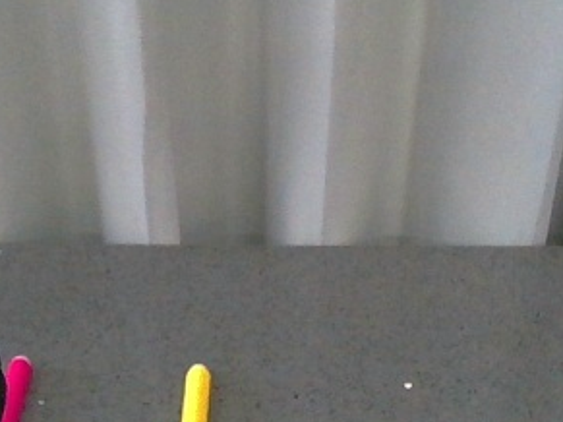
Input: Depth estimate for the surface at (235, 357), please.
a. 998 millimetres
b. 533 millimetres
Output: b
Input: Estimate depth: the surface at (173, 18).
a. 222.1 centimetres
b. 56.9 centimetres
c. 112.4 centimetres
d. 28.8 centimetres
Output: b
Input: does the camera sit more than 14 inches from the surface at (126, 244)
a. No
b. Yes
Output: b
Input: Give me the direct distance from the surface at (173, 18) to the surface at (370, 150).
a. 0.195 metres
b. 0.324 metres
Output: a
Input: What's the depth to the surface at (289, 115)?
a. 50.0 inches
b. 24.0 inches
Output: b
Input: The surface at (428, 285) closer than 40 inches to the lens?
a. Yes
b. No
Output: a
